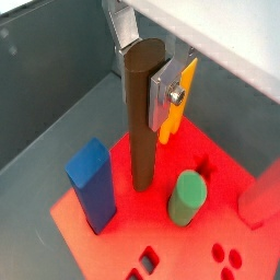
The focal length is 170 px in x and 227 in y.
Let me know whether the surface at (271,152) is farther from the camera than 0.6 m. Write 1 for yes and 0 for no.
0
Under 0.2 m from the camera, the surface at (214,70)? Write 1 for yes and 0 for no.
0
How far from the camera would you say the board seen at (121,235) is? Roughly is fine.
0.21 m
Relative to the camera, is the surface at (248,214) nearer than the peg seen at (140,127)? Write 1 for yes and 0 for no.
0
Tell me: the surface at (66,129) or the surface at (85,232), which is nearer the camera?
the surface at (85,232)
